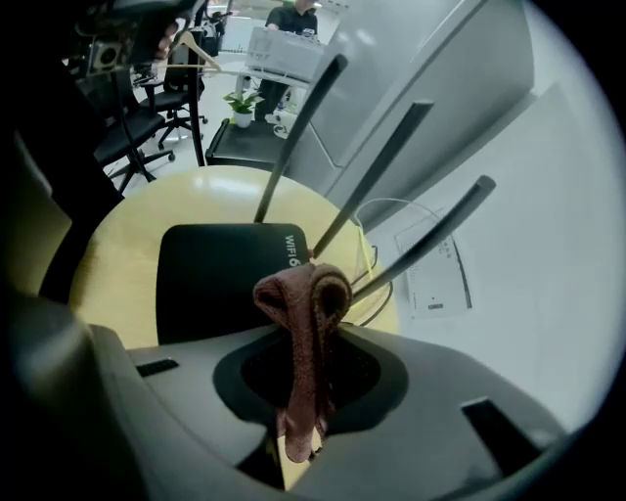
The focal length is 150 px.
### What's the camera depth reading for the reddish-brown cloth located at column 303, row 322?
Estimated at 85 millimeters.

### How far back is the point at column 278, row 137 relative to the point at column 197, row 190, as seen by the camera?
Roughly 491 millimeters.

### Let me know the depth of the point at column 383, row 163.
The depth is 103 millimeters.

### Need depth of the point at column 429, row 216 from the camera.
The depth is 423 millimeters.

